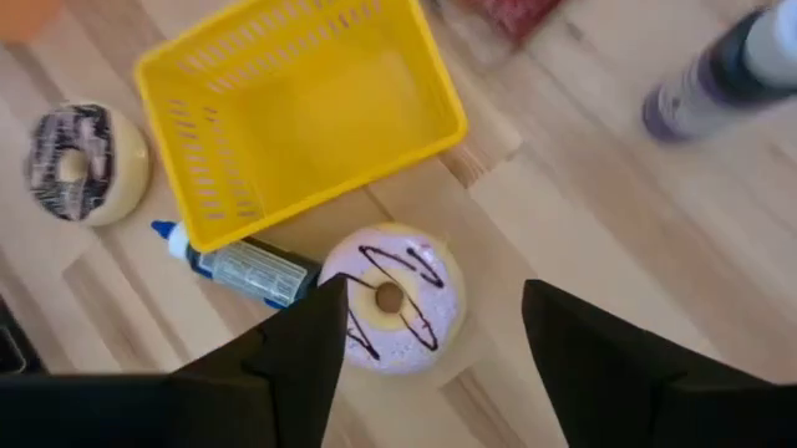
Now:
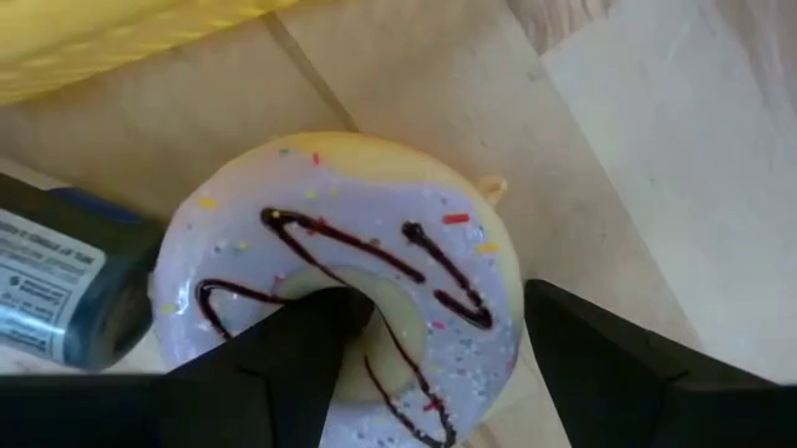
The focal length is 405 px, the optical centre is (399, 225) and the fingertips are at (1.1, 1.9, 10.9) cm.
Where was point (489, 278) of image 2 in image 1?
[440, 268]
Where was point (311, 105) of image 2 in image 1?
[377, 215]
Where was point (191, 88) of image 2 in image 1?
[335, 212]
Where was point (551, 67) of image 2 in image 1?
[471, 193]
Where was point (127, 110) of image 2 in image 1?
[312, 222]
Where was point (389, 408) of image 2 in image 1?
[408, 329]
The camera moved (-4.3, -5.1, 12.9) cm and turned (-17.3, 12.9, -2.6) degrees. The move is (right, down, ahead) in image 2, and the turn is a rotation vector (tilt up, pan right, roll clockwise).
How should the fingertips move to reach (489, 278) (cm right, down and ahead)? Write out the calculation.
In image 1: (440, 268)
Lens distortion: small
Corrected for the turn = (440, 268) rotated by (17.3, -12.9, 2.6) degrees = (348, 144)
Parallax in x = 348 - 489 = -141 px
Pixels from centre = 348 - 399 = -51 px
Depth = (focal length · move right - pixels from centre · move ahead) / parallax = (405 · (-4.3) - (-51) · 12.9) / (-141) = (-1741.5 - (-657.9)) / (-141) = -1083.6 / (-141) = 7.7 cm
Right of the camera = (x - centre x) · depth / focal length = (489 - 399) · 7.7 / 405 = 1.7 cm
Down from the camera = (y - centre y) · depth / focal length = (278 - 225) · 7.7 / 405 = 1.0 cm
Offset = (right, down, depth) - fingertips = (1.7, 1.0, 7.7) - (1.1, 1.9, 10.9) = (0.6, -0.9, -3.2) cm
Is that point where the fingertips would close? no
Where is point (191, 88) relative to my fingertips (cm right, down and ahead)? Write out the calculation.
In image 1: (335, 212)
Lens distortion: small
Corrected for the turn = (335, 212) rotated by (17.3, -12.9, 2.6) degrees = (232, 73)
Parallax in x = 232 - 191 = 41 px
Pixels from centre = 232 - 399 = -167 px
Depth = (focal length · move right - pixels from centre · move ahead) / parallax = (405 · (-4.3) - (-167) · 12.9) / 41 = (-1741.5 - (-2154.3)) / 41 = 412.8 / 41 = 10.1 cm
Right of the camera = (x - centre x) · depth / focal length = (191 - 399) · 10.1 / 405 = -5.2 cm
Down from the camera = (y - centre y) · depth / focal length = (88 - 225) · 10.1 / 405 = -3.4 cm
Offset = (right, down, depth) - fingertips = (-5.2, -3.4, 10.1) - (1.1, 1.9, 10.9) = (-6.3, -5.3, -0.8) cm
Is that point where the fingertips would close? no
